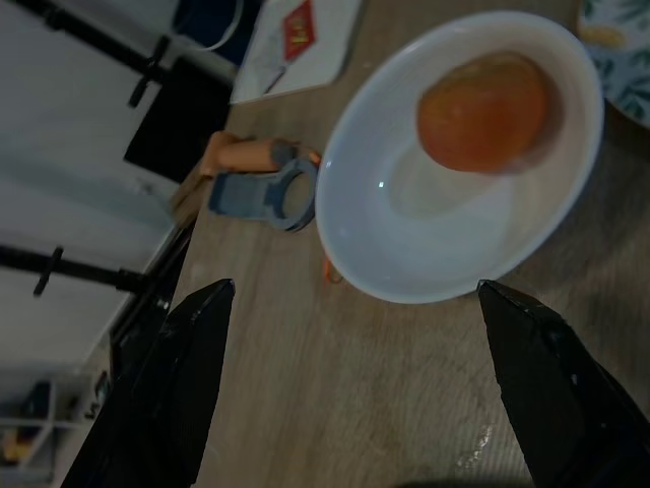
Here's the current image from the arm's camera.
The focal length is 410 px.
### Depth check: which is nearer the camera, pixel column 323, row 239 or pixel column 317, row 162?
Pixel column 323, row 239.

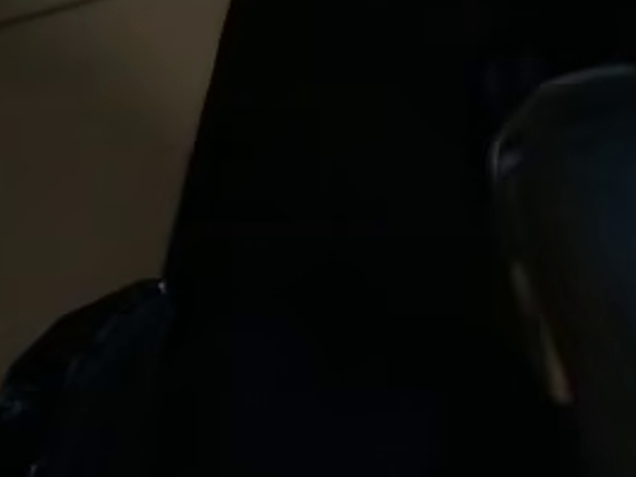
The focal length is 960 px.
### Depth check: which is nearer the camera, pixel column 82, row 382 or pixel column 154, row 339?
Pixel column 82, row 382.

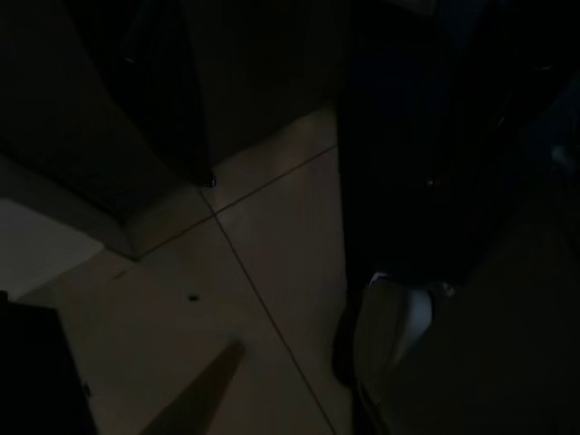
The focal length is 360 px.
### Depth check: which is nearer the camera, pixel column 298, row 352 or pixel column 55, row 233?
Pixel column 55, row 233.

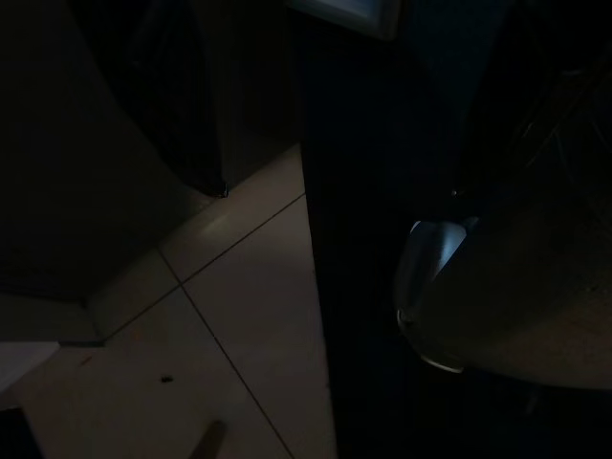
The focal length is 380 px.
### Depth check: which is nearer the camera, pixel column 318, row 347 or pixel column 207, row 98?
Pixel column 207, row 98.

